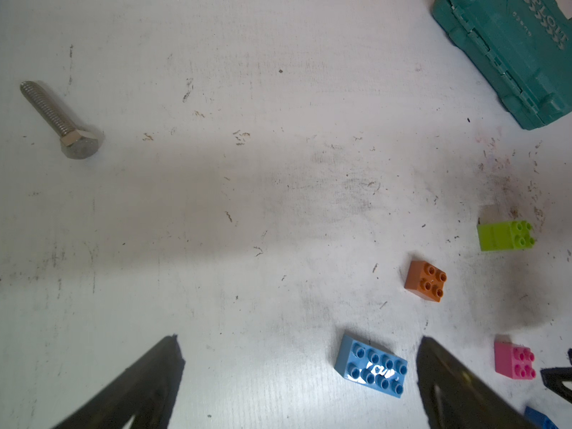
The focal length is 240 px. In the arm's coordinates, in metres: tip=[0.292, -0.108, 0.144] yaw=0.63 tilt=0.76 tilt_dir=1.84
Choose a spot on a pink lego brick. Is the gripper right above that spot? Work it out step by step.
Pink lego brick: pixel (515, 358)
Spot straight below the gripper: (252, 308)
Offset right in the image ≈ 0.302 m
Offset up in the image ≈ -0.062 m
Image right, in the arm's axes = (cos(yaw), sin(yaw)) = (cos(0.63), sin(0.63)) = (0.808, 0.589)
Image up, in the arm's axes = (-sin(yaw), cos(yaw)) = (-0.589, 0.808)
Move = offset right × image right + offset up × image up = 0.302 × (0.808, 0.589) + (-0.062) × (-0.589, 0.808) = (0.281, 0.128) m
Goal = tip + move = (0.292, -0.108) + (0.281, 0.128) = (0.573, 0.020) m
Distance to move = √(0.281² + 0.128²) = 0.309 m
Lined up (within 0.02 m)? 0.309 ≥ 0.02, so no
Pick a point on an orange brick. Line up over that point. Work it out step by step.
Orange brick: pixel (425, 282)
Spot straight below the gripper: (252, 308)
Offset right in the image ≈ 0.175 m
Offset up in the image ≈ 0.020 m
Image right, in the arm's axes = (cos(yaw), sin(yaw)) = (cos(0.63), sin(0.63)) = (0.808, 0.589)
Image up, in the arm's axes = (-sin(yaw), cos(yaw)) = (-0.589, 0.808)
Move = offset right × image right + offset up × image up = 0.175 × (0.808, 0.589) + 0.020 × (-0.589, 0.808) = (0.130, 0.119) m
Goal = tip + move = (0.292, -0.108) + (0.130, 0.119) = (0.422, 0.011) m
Distance to move = √(0.130² + 0.119²) = 0.176 m
Lined up already (within 0.02 m)? 0.176 ≥ 0.02, so no
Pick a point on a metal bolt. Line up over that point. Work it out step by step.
Metal bolt: pixel (79, 142)
Spot straight below the gripper: (252, 308)
Offset right in the image ≈ -0.141 m
Offset up in the image ≈ 0.124 m
Image right, in the arm's axes = (cos(yaw), sin(yaw)) = (cos(0.63), sin(0.63)) = (0.808, 0.589)
Image up, in the arm's axes = (-sin(yaw), cos(yaw)) = (-0.589, 0.808)
Move = offset right × image right + offset up × image up = -0.141 × (0.808, 0.589) + 0.124 × (-0.589, 0.808) = (-0.187, 0.017) m
Goal = tip + move = (0.292, -0.108) + (-0.187, 0.017) = (0.105, -0.091) m
Distance to move = √((-0.187)² + 0.017²) = 0.188 m
Lined up already (within 0.02 m)? 0.188 ≥ 0.02, so no
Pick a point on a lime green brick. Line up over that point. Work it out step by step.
Lime green brick: pixel (503, 236)
Spot straight below the gripper: (252, 308)
Offset right in the image ≈ 0.296 m
Offset up in the image ≈ 0.069 m
Image right, in the arm's axes = (cos(yaw), sin(yaw)) = (cos(0.63), sin(0.63)) = (0.808, 0.589)
Image up, in the arm's axes = (-sin(yaw), cos(yaw)) = (-0.589, 0.808)
Move = offset right × image right + offset up × image up = 0.296 × (0.808, 0.589) + 0.069 × (-0.589, 0.808) = (0.199, 0.230) m
Goal = tip + move = (0.292, -0.108) + (0.199, 0.230) = (0.491, 0.122) m
Distance to move = √(0.199² + 0.230²) = 0.304 m
Lined up already (within 0.02 m)? 0.304 ≥ 0.02, so no
